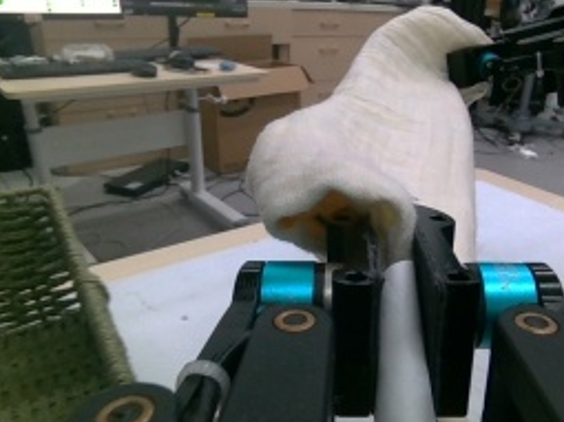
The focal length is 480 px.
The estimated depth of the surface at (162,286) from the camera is 18.7 in.
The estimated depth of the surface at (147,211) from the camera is 88.4 in.
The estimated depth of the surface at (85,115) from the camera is 94.6 in.
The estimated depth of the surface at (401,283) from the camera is 4.0 in.
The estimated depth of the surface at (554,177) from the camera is 106.7 in.
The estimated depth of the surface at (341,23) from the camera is 121.7 in.
